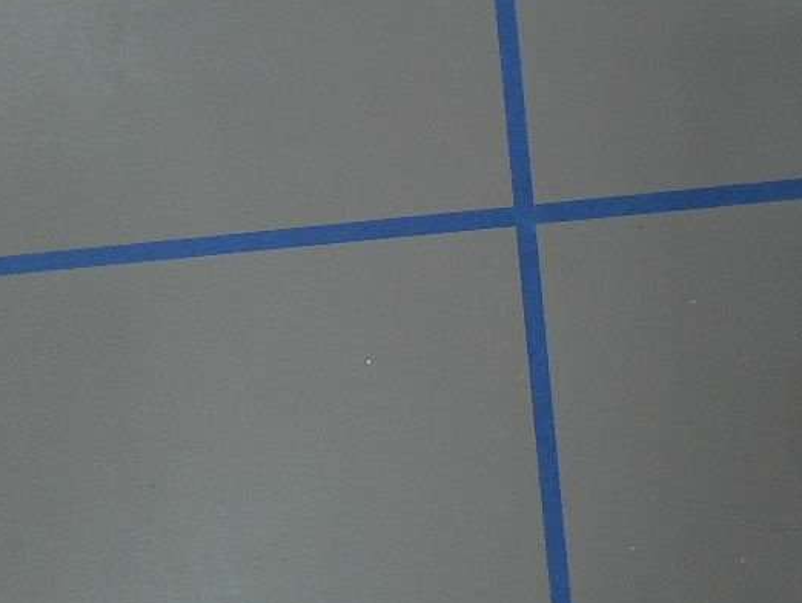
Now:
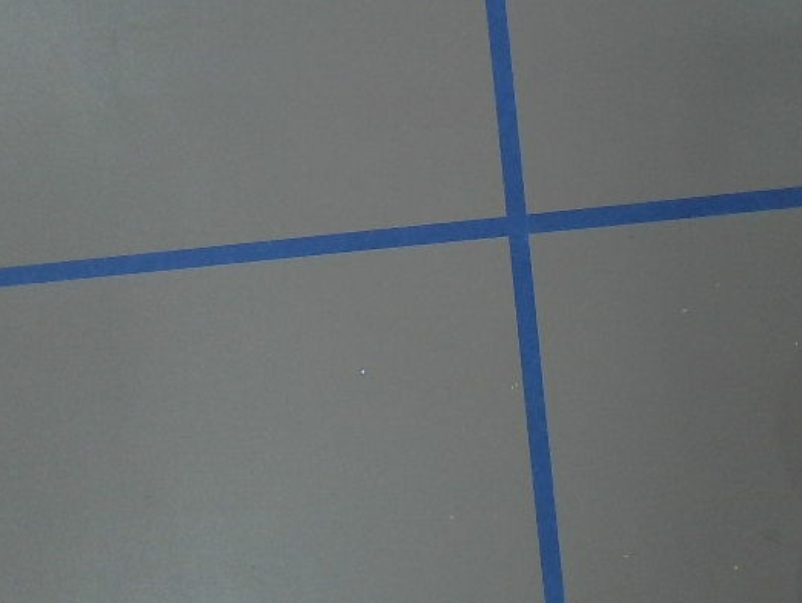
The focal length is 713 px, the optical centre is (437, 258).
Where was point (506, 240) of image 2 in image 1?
[513, 230]
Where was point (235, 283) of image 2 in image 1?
[240, 273]
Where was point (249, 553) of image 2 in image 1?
[253, 544]
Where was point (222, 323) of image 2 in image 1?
[226, 313]
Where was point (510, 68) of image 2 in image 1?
[518, 57]
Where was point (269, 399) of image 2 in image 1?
[274, 389]
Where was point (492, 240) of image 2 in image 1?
[500, 230]
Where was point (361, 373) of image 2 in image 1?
[367, 363]
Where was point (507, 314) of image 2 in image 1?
[514, 305]
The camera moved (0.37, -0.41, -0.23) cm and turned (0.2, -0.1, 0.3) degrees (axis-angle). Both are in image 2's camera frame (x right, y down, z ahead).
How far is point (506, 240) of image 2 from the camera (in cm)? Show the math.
Match in image 1: (513, 230)
Lens distortion: small
Corrected for the turn = (513, 230) rotated by (-0.2, 0.1, -0.3) degrees = (514, 232)
Shift in x = 514 − 506 = 8 px, too small to triangulate
Depth ≈ 36.6 cm
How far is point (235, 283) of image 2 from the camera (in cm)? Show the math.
Match in image 1: (240, 273)
Lens distortion: small
Corrected for the turn = (240, 273) rotated by (-0.2, 0.1, -0.3) degrees = (241, 277)
Shift in x = 241 − 235 = 6 px, too small to triangulate
Depth ≈ 37.7 cm
